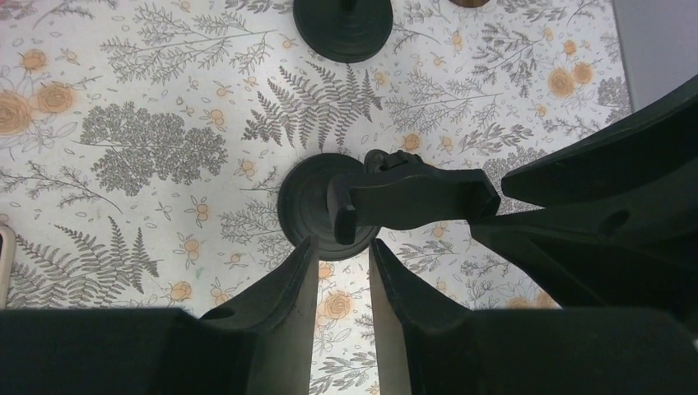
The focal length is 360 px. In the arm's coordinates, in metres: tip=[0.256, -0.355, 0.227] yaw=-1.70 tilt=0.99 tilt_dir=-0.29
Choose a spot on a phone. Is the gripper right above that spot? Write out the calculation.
Phone: pixel (8, 240)
Spot straight below the gripper: (341, 245)
Offset right in the picture ≈ -0.241 m
Offset up in the picture ≈ -0.003 m
Picture right, in the arm's axes = (cos(yaw), sin(yaw)) = (cos(-1.70), sin(-1.70)) = (-0.129, -0.992)
Picture up, in the arm's axes = (-sin(yaw), cos(yaw)) = (0.992, -0.129)
Move = offset right · picture right + offset up · picture up = -0.241 · (-0.129, -0.992) + (-0.003) · (0.992, -0.129) = (0.028, 0.239) m
New position = tip + move = (0.256, -0.355) + (0.028, 0.239) = (0.284, -0.116) m
Distance to move = √(0.028² + 0.239²) = 0.241 m
Lined up (within 0.02 m)? 0.241 ≥ 0.02, so no
